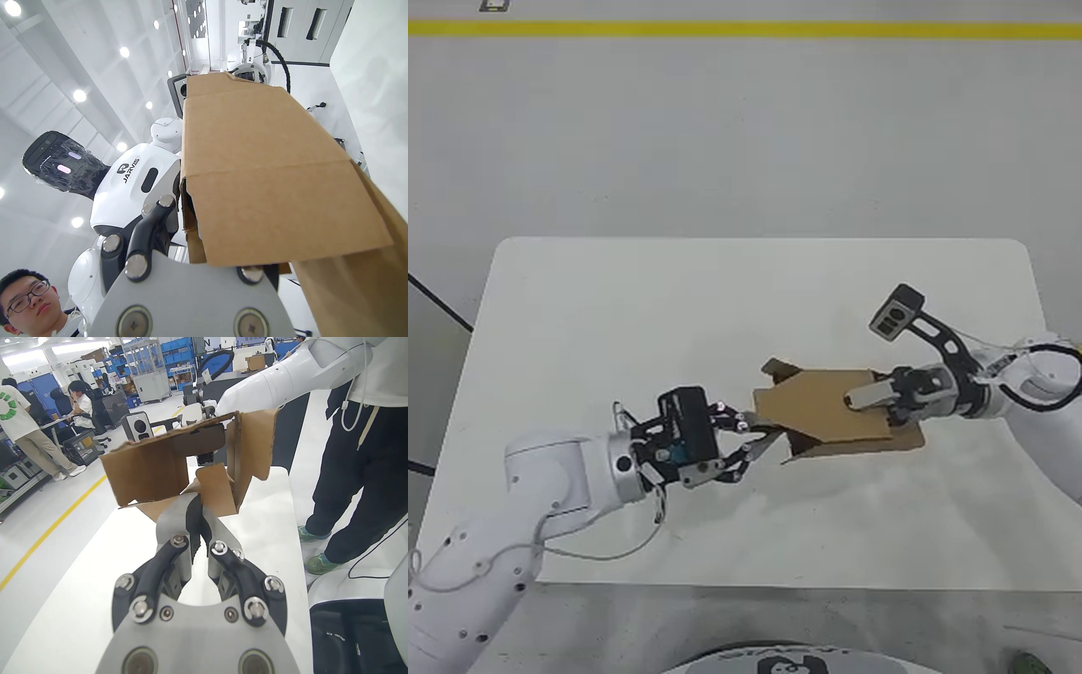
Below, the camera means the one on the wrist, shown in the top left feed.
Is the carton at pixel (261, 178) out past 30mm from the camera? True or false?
true
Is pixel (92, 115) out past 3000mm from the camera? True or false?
true
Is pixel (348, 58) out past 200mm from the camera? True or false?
true
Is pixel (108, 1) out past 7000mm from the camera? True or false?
false
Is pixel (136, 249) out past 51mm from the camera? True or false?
true
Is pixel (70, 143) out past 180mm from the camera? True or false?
true
